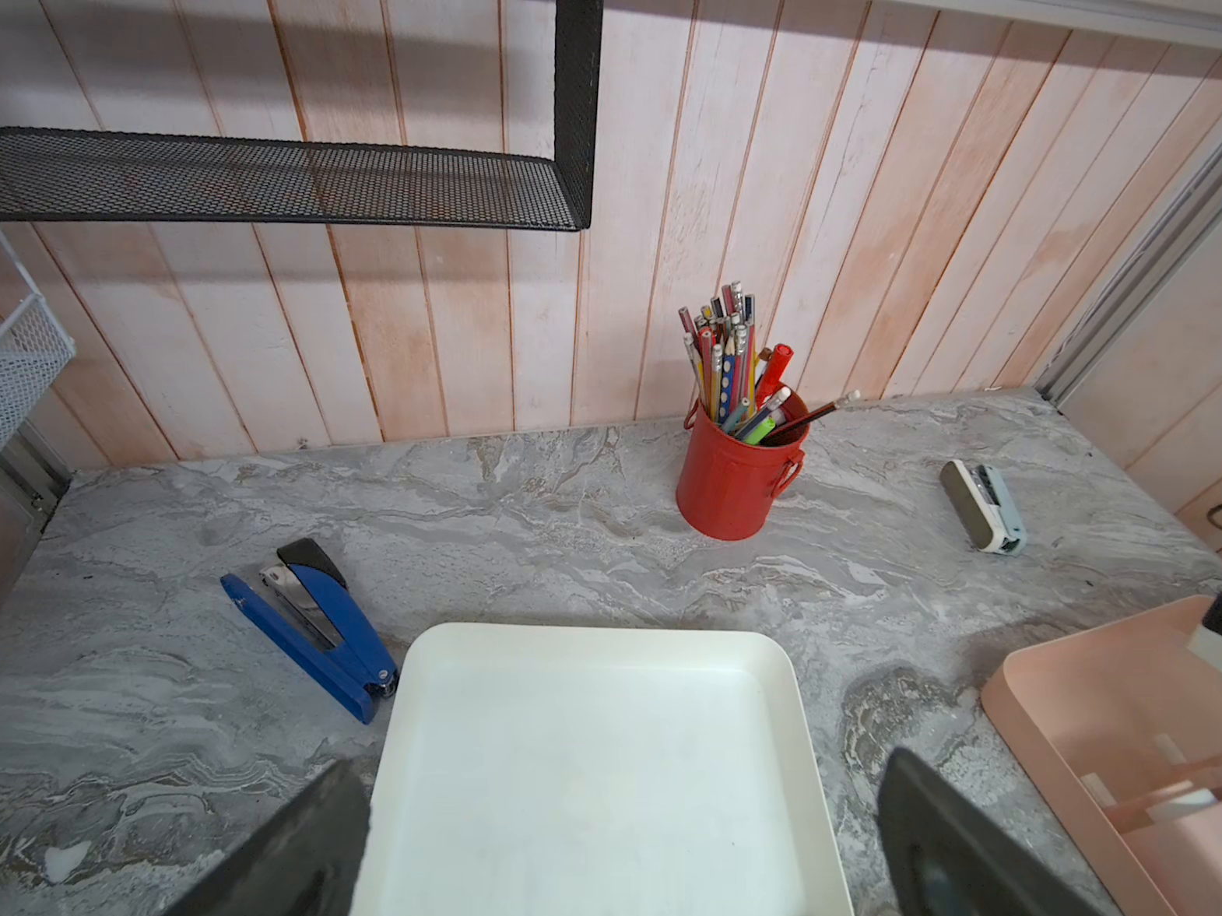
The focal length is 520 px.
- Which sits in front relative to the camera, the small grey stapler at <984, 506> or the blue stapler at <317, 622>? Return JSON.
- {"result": "blue stapler"}
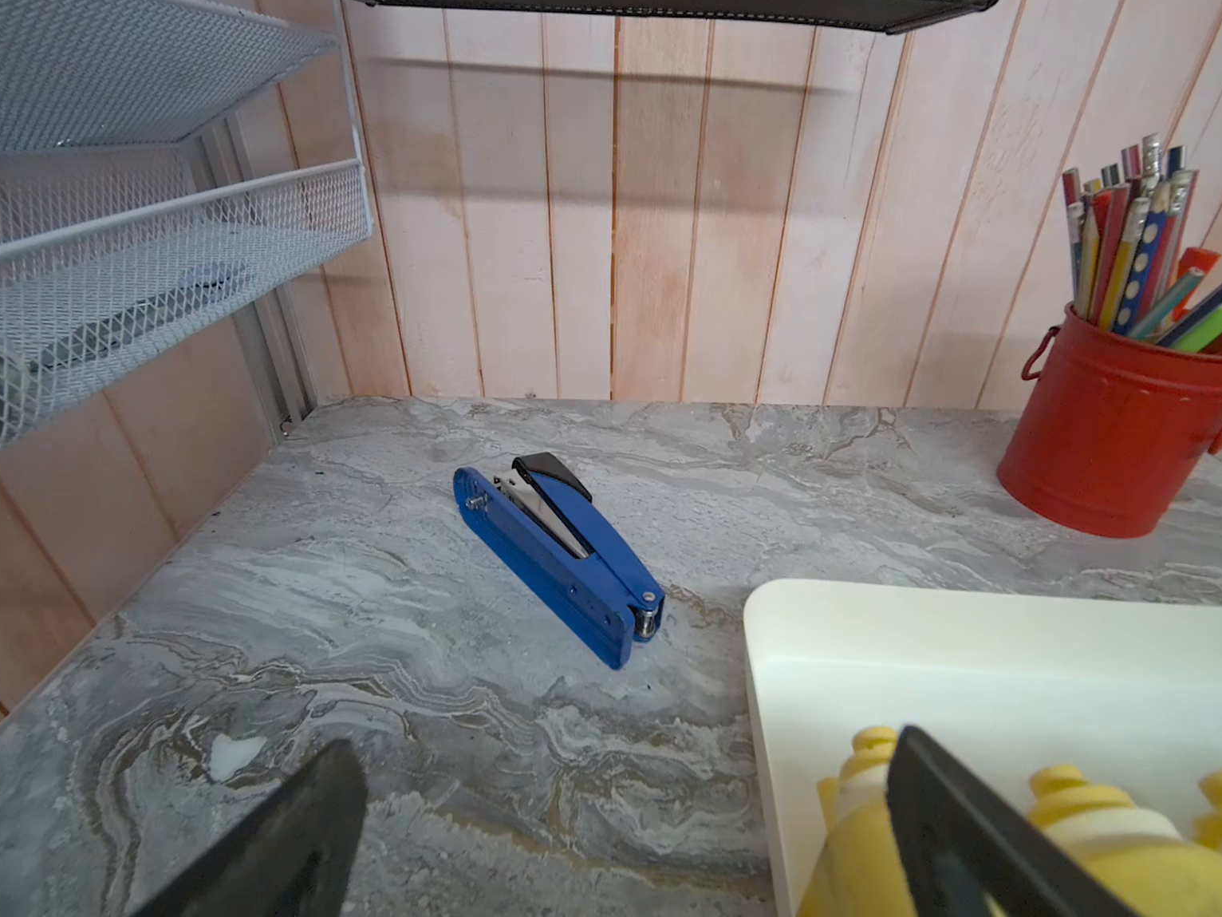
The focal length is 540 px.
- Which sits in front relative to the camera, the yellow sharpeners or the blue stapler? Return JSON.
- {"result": "yellow sharpeners"}
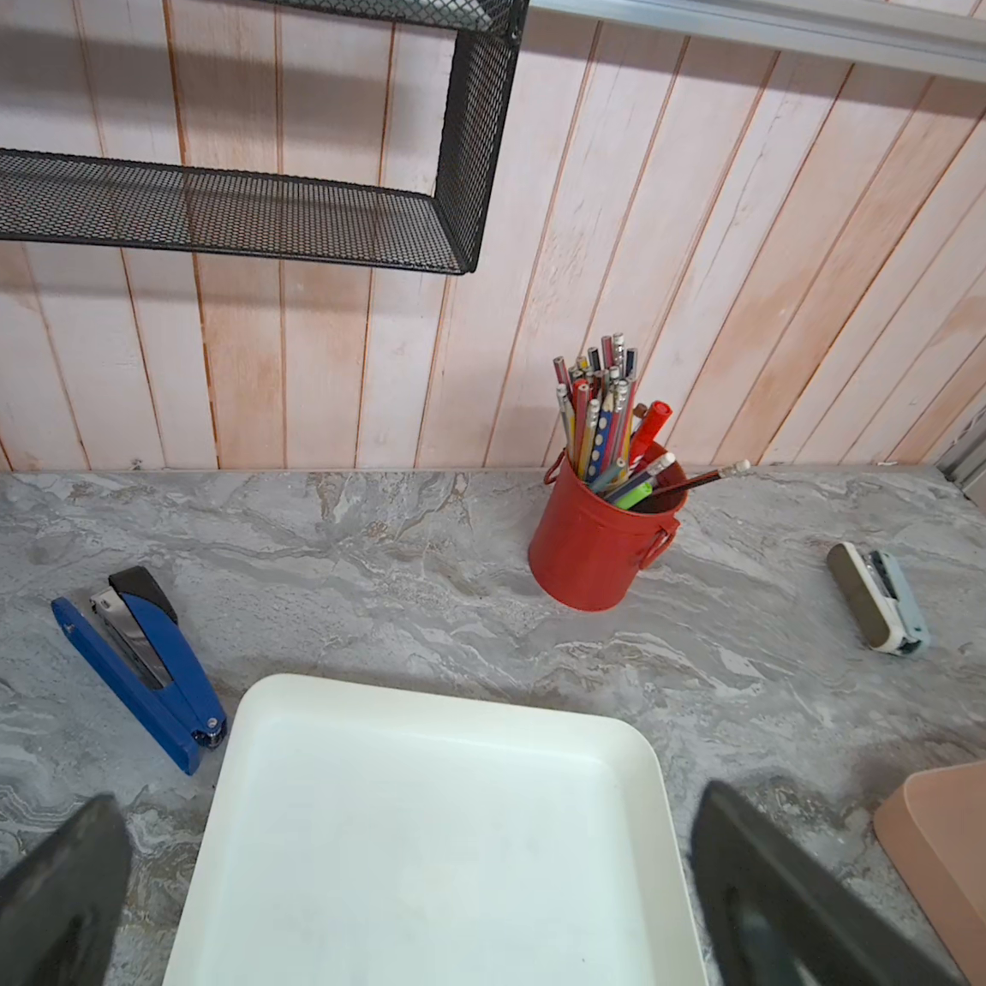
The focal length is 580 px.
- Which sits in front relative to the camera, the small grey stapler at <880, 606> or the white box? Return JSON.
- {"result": "white box"}
